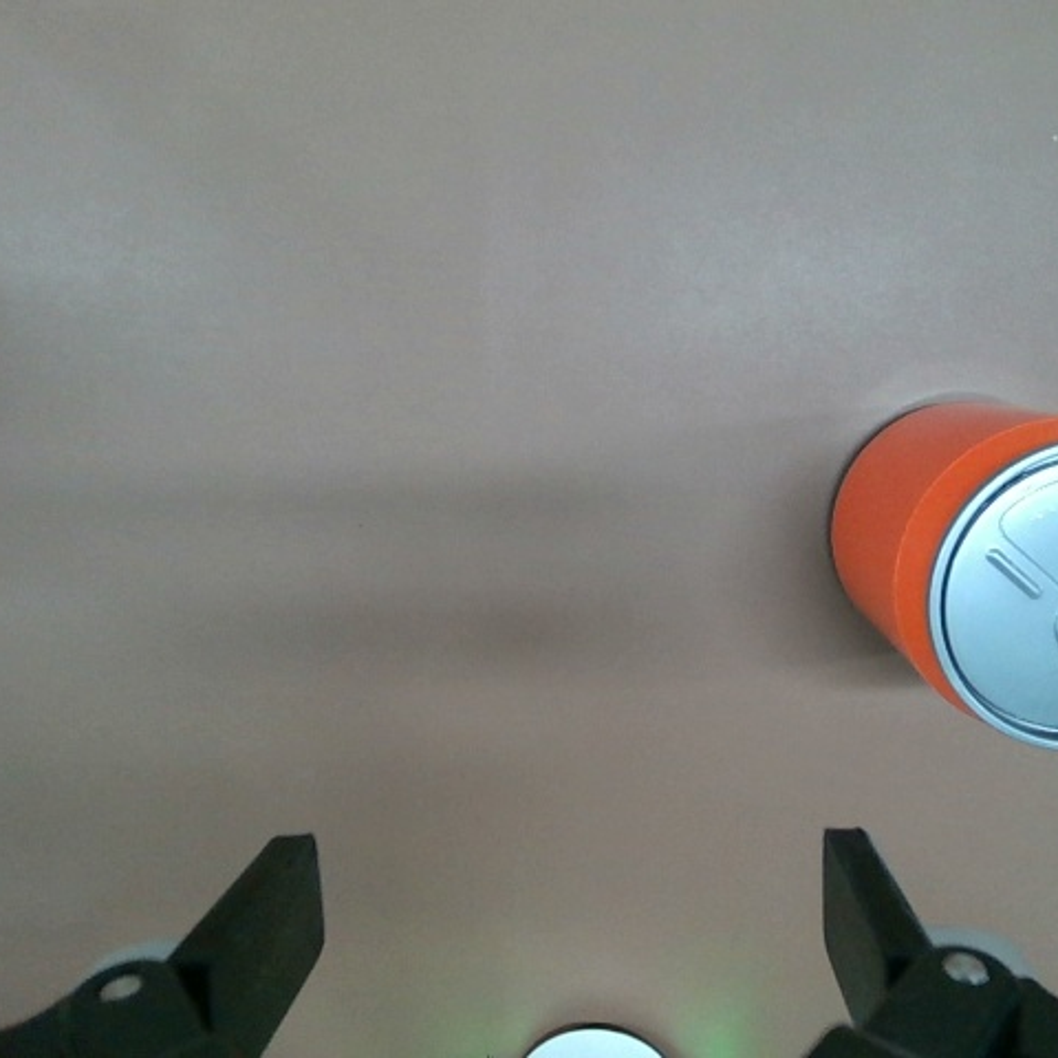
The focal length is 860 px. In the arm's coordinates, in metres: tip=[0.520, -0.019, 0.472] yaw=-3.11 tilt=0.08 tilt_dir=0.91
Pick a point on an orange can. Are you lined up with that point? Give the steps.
Orange can: at (1056, 567)
Going straight down, the gripper lands at: (642, 498)
Gap right in the picture ≈ 0.216 m
Gap up in the picture ≈ -0.010 m
Picture right, in the arm's axes = (cos(yaw), sin(yaw)) = (cos(-3.11), sin(-3.11)) = (-1.000, -0.032)
Picture up, in the arm's axes = (-sin(yaw), cos(yaw)) = (0.032, -1.000)
Move = gap right × picture right + gap up × picture up = 0.216 × (-1.000, -0.032) + (-0.010) × (0.032, -1.000) = (-0.216, 0.003) m
New position = tip + move = (0.520, -0.019) + (-0.216, 0.003) = (0.304, -0.016) m
Distance to move = √((-0.216)² + 0.003²) = 0.216 m
Lined up (within 0.02 m)? 0.216 ≥ 0.02, so no
